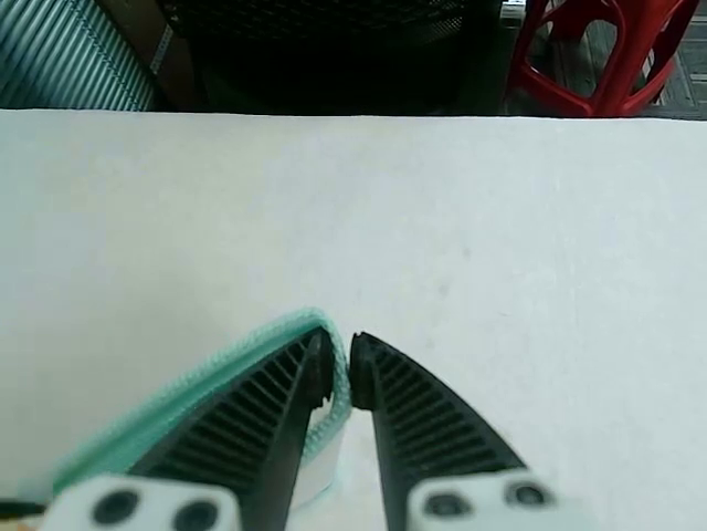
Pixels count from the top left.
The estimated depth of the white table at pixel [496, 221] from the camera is 0.367 m.
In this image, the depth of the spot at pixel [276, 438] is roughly 0.098 m.
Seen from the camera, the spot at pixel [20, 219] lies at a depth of 0.384 m.
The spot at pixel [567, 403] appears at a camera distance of 0.312 m.
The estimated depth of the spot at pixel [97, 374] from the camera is 0.331 m.
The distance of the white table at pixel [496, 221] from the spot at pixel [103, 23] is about 1.031 m.
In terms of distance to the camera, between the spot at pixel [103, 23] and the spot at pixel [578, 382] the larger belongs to the spot at pixel [103, 23].
